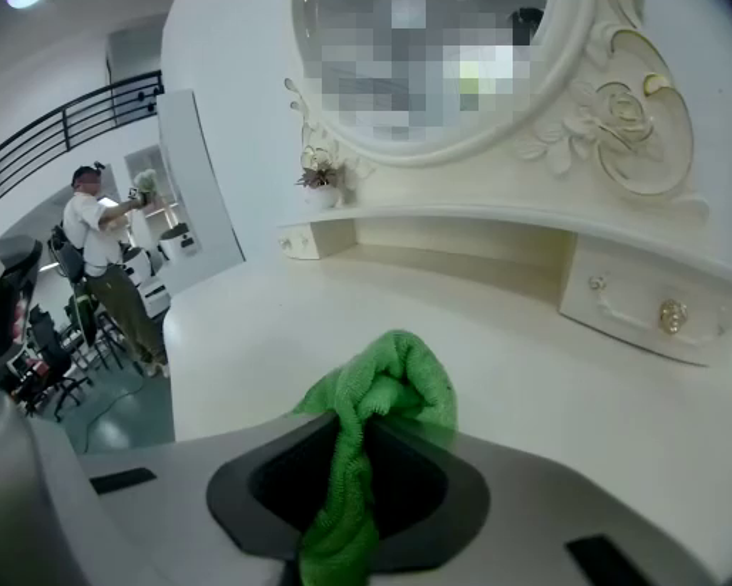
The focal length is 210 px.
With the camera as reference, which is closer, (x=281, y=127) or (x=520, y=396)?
(x=520, y=396)

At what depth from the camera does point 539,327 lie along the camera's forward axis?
6.10 inches

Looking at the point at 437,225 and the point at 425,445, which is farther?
the point at 437,225

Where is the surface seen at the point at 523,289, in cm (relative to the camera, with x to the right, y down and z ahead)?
(17.2, -0.5, 20.7)

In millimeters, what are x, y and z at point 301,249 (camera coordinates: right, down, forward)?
(-132, -90, 427)

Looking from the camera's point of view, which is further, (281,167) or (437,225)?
(281,167)

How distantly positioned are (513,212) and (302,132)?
1.583 ft

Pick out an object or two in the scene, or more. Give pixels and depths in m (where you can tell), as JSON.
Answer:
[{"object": "oval mirror", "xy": [429, 34]}, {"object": "tabletop", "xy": [554, 361], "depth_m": 0.122}, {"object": "cloth", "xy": [379, 391], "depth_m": 0.099}, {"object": "small drawer", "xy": [640, 297]}, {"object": "person", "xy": [100, 248]}]

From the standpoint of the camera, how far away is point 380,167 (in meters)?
0.351

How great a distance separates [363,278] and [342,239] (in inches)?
6.66

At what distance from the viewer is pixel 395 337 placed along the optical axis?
10.8 centimetres

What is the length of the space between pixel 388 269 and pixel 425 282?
0.070m

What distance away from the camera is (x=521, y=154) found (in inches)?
7.92

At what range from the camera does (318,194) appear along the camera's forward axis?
0.380 m

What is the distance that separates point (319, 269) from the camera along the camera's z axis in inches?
14.62

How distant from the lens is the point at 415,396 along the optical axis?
0.334 ft

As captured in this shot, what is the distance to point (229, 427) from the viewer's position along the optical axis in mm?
121

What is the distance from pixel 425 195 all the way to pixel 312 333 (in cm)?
27.0
